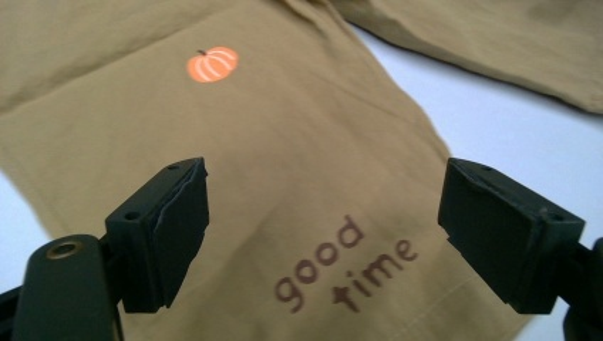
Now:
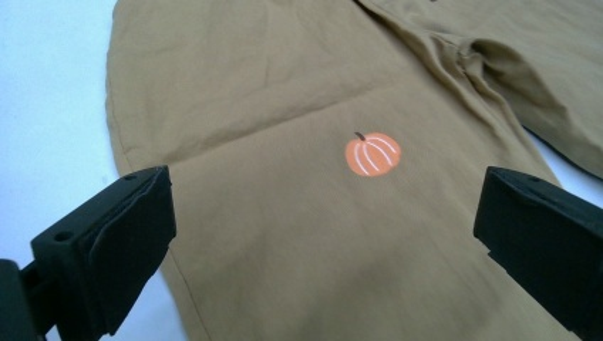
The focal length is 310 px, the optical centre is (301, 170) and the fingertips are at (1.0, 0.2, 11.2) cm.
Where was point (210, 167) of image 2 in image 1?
[59, 101]
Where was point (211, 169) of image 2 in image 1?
[60, 102]
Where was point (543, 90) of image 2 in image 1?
out of view
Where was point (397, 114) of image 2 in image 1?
[235, 29]
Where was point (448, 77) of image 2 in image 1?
out of view
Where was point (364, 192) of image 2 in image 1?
[207, 94]
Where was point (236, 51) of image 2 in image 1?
[76, 1]
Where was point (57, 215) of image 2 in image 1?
out of view
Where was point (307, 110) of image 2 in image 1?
[151, 39]
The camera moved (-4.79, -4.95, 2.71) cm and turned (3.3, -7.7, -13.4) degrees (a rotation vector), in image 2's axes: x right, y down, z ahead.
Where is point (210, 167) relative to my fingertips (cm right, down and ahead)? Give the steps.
Same point in image 1: (59, 101)
Lens distortion: small
With the camera's turn undone = (59, 101) rotated by (-3.3, 7.7, 13.4) degrees = (140, 80)
Disparity in y = 80 - 167 = -87 px
Pixels from centre = 80 - 170 = -90 px
Depth = (focal length * move down - pixels from centre * move ahead) / disparity = (310 * (-4.95) - (-90) * 2.71) / (-87) = (-1534.5 - (-243.9)) / (-87) = -1290.6 / (-87) = 14.8 cm
Right of the camera = (x - centre x) * depth / focal length = (210 - 301) * 14.8 / 310 = -4.3 cm
Down from the camera = (y - centre y) * depth / focal length = (167 - 170) * 14.8 / 310 = -0.1 cm
From the fingertips = (right, down, depth) - fingertips = (-4.3, -0.1, 14.8) - (1.0, 0.2, 11.2) = (-5.3, -0.3, 3.6) cm
Between the fingers? no
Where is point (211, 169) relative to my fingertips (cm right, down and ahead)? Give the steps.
Same point in image 1: (60, 102)
Lens distortion: small
With the camera's turn undone = (60, 102) rotated by (-3.3, 7.7, 13.4) degrees = (141, 81)
Disparity in y = 81 - 169 = -88 px
Pixels from centre = 81 - 170 = -89 px
Depth = (focal length * move down - pixels from centre * move ahead) / disparity = (310 * (-4.95) - (-89) * 2.71) / (-88) = (-1534.5 - (-241.19)) / (-88) = -1293.31 / (-88) = 14.7 cm
Right of the camera = (x - centre x) * depth / focal length = (211 - 301) * 14.7 / 310 = -4.3 cm
Down from the camera = (y - centre y) * depth / focal length = (169 - 170) * 14.7 / 310 = 0.0 cm
From the fingertips = (right, down, depth) - fingertips = (-4.3, 0.0, 14.7) - (1.0, 0.2, 11.2) = (-5.3, -0.2, 3.5) cm
Between the fingers? no
